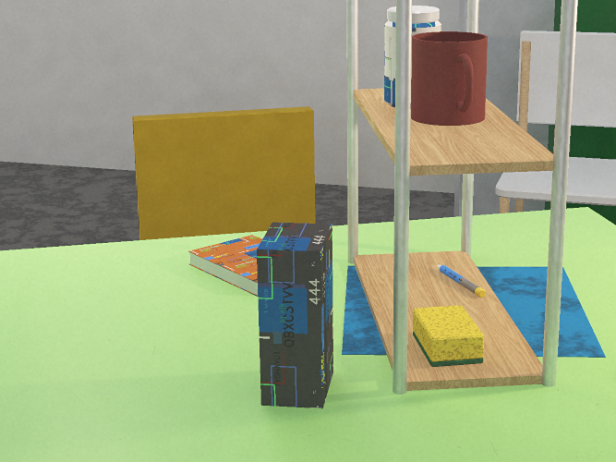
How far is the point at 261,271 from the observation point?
3.832 feet

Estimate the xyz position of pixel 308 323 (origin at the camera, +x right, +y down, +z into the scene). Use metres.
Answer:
(0.000, 0.098, 1.179)

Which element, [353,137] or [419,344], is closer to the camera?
[419,344]

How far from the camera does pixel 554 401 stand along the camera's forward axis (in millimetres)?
1217

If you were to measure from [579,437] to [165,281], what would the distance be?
2.203 feet

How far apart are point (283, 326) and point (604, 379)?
0.38 meters

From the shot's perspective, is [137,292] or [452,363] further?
[137,292]

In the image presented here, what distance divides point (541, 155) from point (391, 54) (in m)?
0.31

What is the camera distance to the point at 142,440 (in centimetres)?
114.8

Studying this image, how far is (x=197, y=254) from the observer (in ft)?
5.36

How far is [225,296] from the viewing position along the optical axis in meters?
1.53

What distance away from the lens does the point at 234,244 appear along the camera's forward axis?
167.4cm

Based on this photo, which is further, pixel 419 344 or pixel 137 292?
pixel 137 292

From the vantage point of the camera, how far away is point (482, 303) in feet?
4.80

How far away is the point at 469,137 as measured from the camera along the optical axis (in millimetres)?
1285

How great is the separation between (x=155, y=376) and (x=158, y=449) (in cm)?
17.2

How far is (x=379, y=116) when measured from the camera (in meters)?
1.40

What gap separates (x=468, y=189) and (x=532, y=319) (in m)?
0.26

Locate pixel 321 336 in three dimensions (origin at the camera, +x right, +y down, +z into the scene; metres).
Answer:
(0.015, 0.112, 1.181)

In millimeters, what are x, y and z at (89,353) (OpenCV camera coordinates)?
(-266, 149, 1355)

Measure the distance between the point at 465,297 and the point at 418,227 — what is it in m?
0.34
